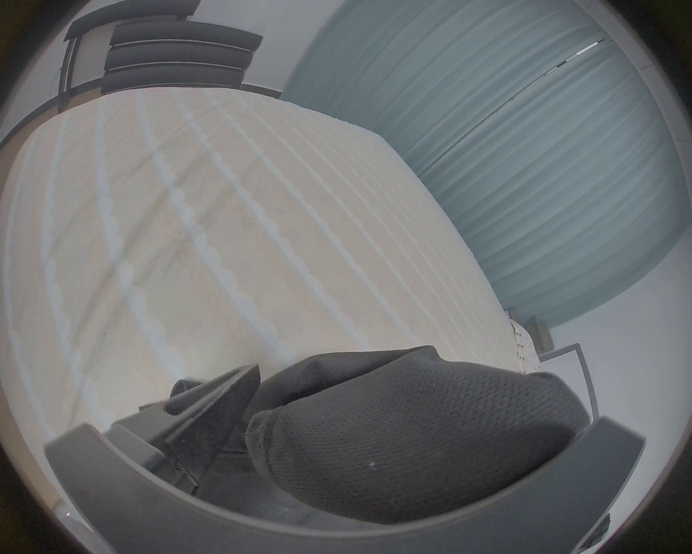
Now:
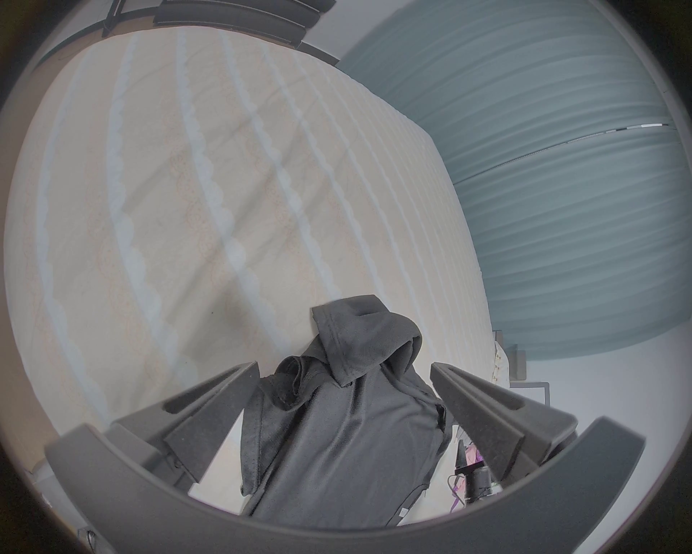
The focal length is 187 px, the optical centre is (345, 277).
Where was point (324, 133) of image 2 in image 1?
[231, 147]
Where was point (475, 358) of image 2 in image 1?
[490, 344]
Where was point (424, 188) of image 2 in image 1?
[375, 179]
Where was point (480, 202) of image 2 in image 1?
[451, 184]
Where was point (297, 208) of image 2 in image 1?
[190, 220]
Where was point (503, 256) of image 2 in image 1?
[492, 231]
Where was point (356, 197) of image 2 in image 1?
[270, 196]
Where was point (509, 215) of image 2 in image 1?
[485, 188]
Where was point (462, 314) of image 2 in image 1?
[458, 299]
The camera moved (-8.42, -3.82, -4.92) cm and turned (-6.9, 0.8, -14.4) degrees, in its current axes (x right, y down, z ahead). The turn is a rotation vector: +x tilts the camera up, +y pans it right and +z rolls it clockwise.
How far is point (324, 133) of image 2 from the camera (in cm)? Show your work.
Match in image 1: (231, 147)
Lens distortion: too large to triangulate
Depth ≈ 23.7 cm
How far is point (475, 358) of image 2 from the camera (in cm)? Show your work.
Match in image 1: (490, 344)
Lens distortion: too large to triangulate
Depth ≈ 60.5 cm
